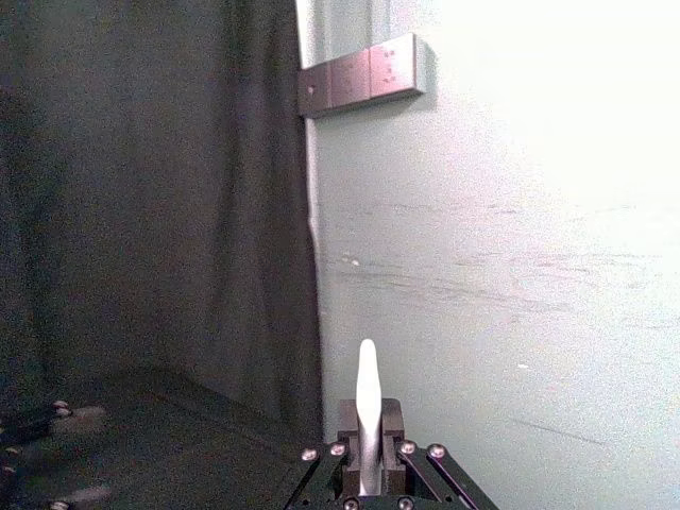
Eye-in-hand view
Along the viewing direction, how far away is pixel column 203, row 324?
Depth: 805 mm.

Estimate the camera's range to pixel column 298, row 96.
About 819 mm.

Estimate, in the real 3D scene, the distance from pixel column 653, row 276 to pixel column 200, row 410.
approx 628 mm

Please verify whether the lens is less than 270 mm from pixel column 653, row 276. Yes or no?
No

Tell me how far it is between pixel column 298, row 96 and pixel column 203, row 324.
Looks like 482 mm.

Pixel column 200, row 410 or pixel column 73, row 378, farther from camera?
I'd go with pixel column 73, row 378.

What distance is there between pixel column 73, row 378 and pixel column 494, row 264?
It comes to 716 mm.

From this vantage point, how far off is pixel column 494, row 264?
It's roughly 646 mm from the lens.

